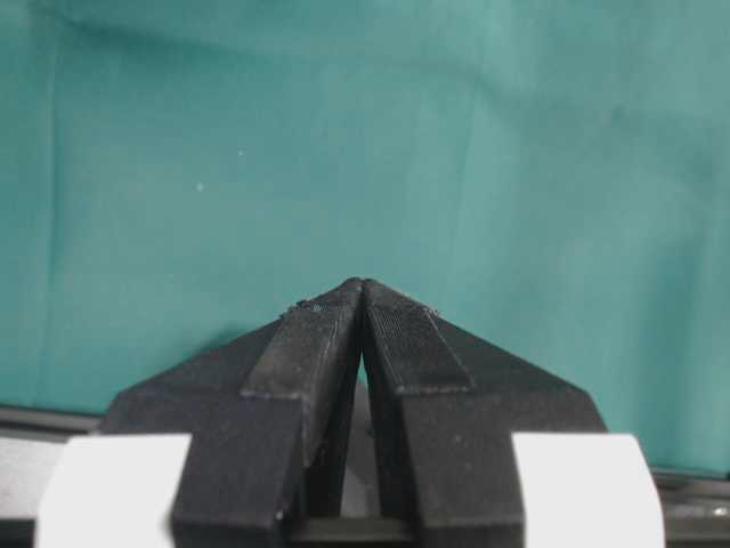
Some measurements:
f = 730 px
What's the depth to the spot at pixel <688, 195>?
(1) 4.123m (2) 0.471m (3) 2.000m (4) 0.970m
2

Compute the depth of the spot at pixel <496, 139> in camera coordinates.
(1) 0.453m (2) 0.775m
1

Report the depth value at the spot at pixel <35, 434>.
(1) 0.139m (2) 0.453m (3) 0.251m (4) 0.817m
2

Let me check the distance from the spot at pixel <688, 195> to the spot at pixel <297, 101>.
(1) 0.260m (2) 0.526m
1

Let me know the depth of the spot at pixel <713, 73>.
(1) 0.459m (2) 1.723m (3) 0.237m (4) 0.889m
1

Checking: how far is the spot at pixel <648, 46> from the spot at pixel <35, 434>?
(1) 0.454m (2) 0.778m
1

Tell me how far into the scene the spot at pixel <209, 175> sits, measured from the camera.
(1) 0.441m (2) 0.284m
1

